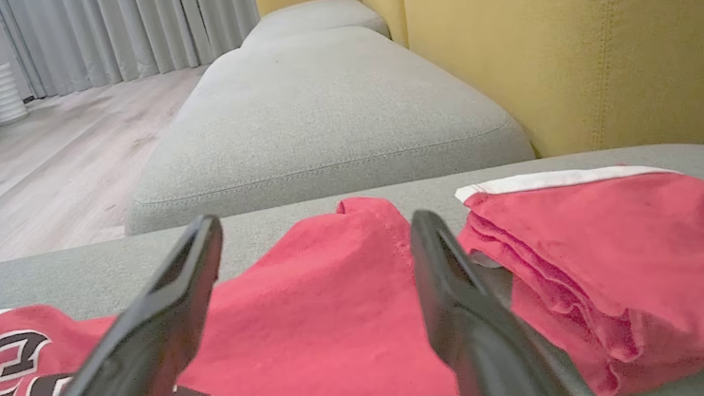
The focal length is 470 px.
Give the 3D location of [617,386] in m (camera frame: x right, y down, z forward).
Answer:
(0.109, 0.078, 0.201)

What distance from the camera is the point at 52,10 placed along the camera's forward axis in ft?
10.516

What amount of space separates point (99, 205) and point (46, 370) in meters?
1.399

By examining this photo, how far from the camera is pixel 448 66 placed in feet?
3.472

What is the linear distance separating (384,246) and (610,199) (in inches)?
5.28

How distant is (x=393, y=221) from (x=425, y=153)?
12.98 inches

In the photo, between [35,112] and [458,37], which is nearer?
[458,37]

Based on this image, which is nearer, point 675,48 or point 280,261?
point 280,261

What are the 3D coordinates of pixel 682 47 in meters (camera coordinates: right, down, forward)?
(0.336, -0.153, 0.496)

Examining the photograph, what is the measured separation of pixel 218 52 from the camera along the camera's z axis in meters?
3.487

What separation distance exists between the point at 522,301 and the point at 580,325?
0.030 meters

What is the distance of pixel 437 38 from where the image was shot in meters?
1.119

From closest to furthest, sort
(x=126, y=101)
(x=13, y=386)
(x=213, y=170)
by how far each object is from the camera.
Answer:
(x=13, y=386) → (x=213, y=170) → (x=126, y=101)

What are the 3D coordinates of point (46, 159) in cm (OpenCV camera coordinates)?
(-137.0, -17.3, 197.0)

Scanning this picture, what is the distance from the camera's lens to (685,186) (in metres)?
0.299

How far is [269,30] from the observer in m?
1.863

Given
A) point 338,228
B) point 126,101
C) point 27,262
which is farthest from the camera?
point 126,101

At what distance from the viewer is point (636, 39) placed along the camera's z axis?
501 mm

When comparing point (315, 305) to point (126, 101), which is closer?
point (315, 305)

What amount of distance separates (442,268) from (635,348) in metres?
0.148

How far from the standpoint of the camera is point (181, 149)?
664mm

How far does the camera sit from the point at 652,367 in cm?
19.8

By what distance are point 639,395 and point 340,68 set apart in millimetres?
792
